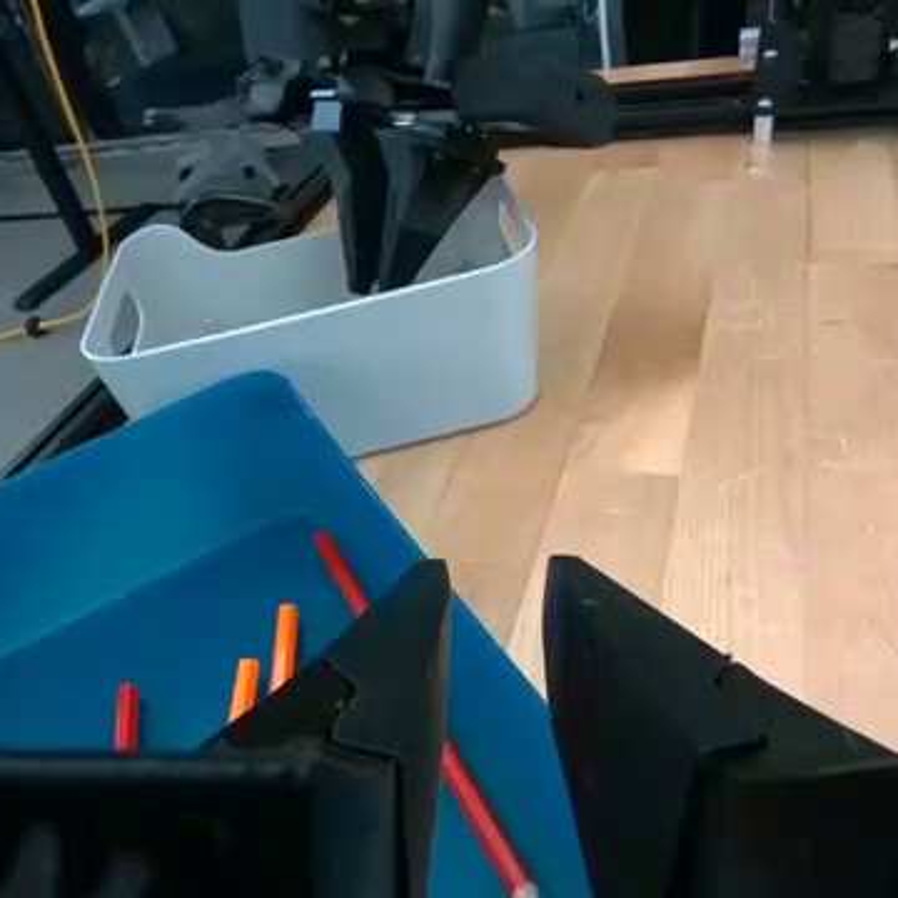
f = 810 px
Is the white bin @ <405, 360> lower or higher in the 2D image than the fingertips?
higher
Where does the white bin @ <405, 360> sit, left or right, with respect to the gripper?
left
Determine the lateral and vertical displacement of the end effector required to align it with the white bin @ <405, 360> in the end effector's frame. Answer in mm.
left 20 mm / down 21 mm
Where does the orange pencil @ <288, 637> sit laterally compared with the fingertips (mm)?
left 60 mm
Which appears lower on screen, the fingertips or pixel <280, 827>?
pixel <280, 827>
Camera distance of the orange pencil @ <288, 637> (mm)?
approximately 287 mm
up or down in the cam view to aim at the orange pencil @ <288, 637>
down
